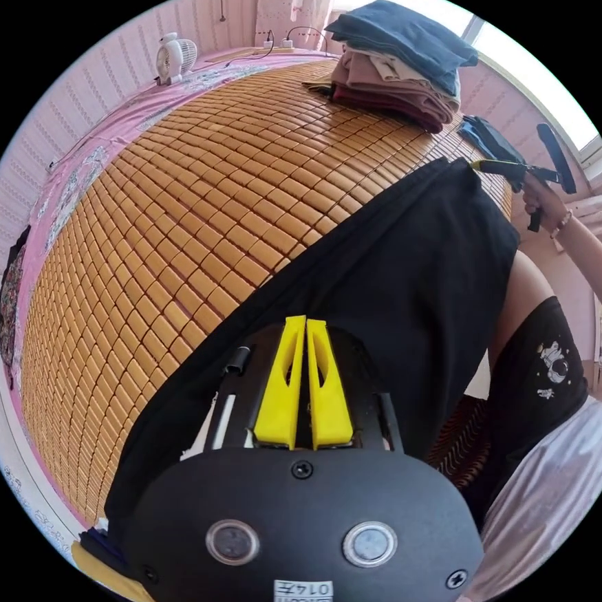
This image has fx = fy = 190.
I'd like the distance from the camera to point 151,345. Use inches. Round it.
8 inches
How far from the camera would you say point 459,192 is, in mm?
237 millimetres
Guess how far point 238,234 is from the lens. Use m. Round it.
0.22 metres
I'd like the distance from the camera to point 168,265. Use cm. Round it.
22 centimetres
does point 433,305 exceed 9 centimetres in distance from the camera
yes
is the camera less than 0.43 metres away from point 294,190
yes
